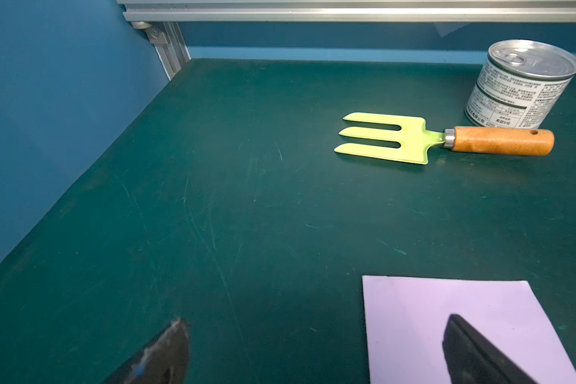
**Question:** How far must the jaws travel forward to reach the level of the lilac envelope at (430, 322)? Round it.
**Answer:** The lilac envelope at (430, 322): 0.04m.

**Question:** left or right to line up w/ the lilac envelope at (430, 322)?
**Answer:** Should be right.

